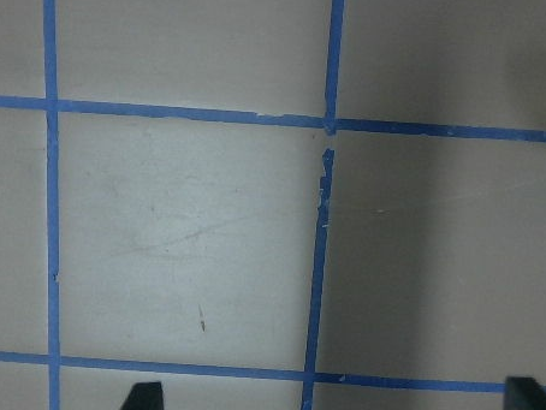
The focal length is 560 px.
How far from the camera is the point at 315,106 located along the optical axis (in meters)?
0.472

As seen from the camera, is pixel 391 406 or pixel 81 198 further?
pixel 391 406

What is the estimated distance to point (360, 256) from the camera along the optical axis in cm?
50.2

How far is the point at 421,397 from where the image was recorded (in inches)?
20.93

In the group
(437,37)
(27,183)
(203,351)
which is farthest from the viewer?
(203,351)

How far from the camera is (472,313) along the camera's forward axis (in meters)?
0.511

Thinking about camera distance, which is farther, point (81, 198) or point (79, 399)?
point (79, 399)

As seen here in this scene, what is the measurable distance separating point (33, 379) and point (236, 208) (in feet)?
0.844

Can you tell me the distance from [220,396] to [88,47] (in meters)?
0.338

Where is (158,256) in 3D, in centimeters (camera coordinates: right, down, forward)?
(-10.4, 4.7, 50.8)

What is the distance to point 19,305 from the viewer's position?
0.522 meters

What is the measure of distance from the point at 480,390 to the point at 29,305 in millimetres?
429

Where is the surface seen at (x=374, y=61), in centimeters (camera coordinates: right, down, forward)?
(8.5, -12.0, 46.2)

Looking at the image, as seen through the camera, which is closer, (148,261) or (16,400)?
(148,261)

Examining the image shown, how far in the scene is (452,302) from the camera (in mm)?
509

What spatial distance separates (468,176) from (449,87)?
3.12 inches

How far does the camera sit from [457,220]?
19.35 inches

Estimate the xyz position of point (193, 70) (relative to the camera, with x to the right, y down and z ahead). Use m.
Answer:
(-0.067, -0.114, 0.469)

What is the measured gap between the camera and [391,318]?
20.25 inches

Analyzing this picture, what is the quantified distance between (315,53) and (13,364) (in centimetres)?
40.1

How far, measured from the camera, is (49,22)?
0.464 metres

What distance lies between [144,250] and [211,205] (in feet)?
0.243

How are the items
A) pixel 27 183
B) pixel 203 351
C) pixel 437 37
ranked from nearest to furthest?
1. pixel 437 37
2. pixel 27 183
3. pixel 203 351
